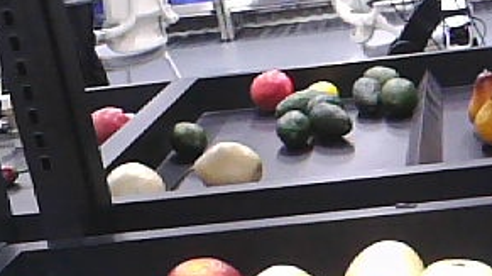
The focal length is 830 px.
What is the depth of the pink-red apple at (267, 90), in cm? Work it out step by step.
True size ≈ 8.2 cm
Endpoints: (254, 104), (285, 73)
Size in pixels = sqrt((285 - 254)^2 + (104 - 73)^2) = 44 px
Depth = focal length * true size / size in pixels = 830 * 8.2 / 44 = 154.7 cm
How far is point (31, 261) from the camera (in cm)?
85.6
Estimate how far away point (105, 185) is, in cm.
93.9
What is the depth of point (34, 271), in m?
0.857
